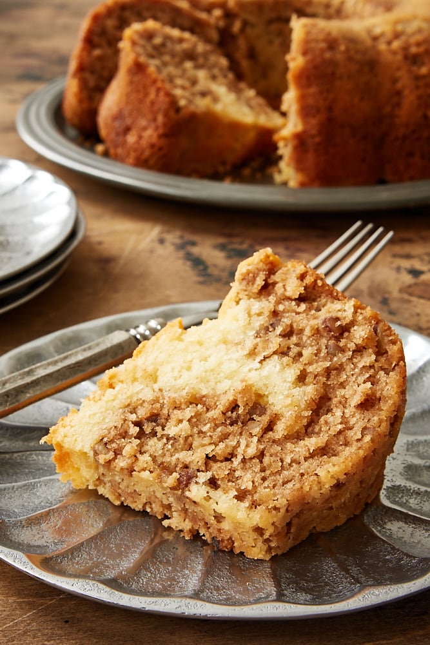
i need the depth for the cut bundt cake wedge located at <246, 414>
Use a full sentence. The cut bundt cake wedge located at <246, 414> lies at roughly 312mm from the camera.
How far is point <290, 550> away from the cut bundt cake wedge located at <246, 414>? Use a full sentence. Measured in 3D, the distance from point <290, 550> to the cut bundt cake wedge located at <246, 414> is 36mm.
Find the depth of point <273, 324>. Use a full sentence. The depth of point <273, 324> is 327mm.
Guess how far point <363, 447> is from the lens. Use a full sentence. Seen from the camera, point <363, 447> lies at a depth of 303mm.
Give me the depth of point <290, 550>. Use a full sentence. Point <290, 550> is at a depth of 300mm.
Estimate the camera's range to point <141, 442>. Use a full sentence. The distance from the camera to point <141, 442> comes out to 312mm.
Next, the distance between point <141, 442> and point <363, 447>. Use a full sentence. As the crow flies, point <141, 442> to point <363, 447> is 56mm.
